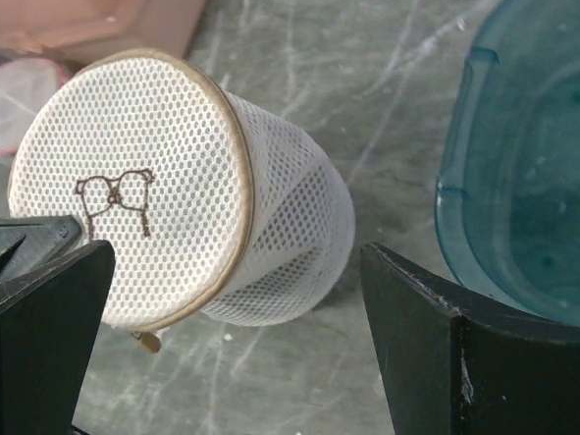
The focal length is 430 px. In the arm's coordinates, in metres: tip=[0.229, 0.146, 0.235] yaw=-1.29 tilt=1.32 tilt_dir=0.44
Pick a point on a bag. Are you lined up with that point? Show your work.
Bag: pixel (162, 209)
Going straight down, the gripper lands at: (400, 321)
Gap right in the image ≈ -0.070 m
Gap up in the image ≈ 0.042 m
Image right, in the arm's axes = (cos(yaw), sin(yaw)) = (cos(-1.29), sin(-1.29)) = (0.277, -0.961)
Image up, in the arm's axes = (-sin(yaw), cos(yaw)) = (0.961, 0.277)
Move = gap right × image right + gap up × image up = -0.070 × (0.277, -0.961) + 0.042 × (0.961, 0.277) = (0.021, 0.079) m
New position = tip + move = (0.229, 0.146) + (0.021, 0.079) = (0.250, 0.225) m
Distance to move = √(0.021² + 0.079²) = 0.082 m
Lined up (within 0.02 m)? 0.082 ≥ 0.02, so no
